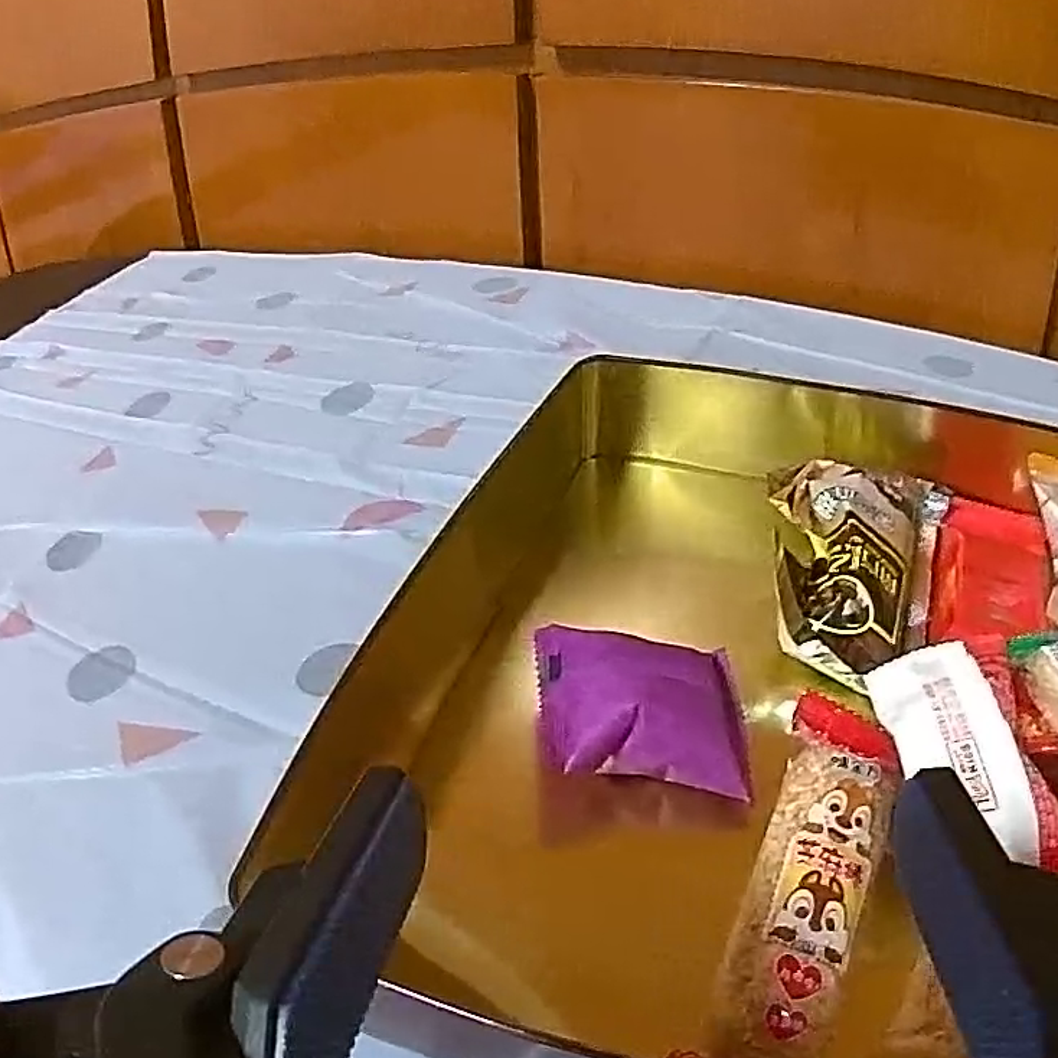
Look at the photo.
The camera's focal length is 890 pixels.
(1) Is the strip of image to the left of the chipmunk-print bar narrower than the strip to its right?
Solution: no
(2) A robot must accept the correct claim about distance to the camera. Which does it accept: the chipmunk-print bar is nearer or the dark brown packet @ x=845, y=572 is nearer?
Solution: the chipmunk-print bar is nearer
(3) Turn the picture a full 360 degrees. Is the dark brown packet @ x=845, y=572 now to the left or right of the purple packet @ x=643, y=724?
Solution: right
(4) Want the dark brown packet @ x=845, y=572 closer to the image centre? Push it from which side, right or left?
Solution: right
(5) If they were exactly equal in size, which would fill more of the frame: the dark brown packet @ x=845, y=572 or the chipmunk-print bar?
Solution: the chipmunk-print bar
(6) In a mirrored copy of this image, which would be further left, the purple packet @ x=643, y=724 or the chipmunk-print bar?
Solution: the chipmunk-print bar
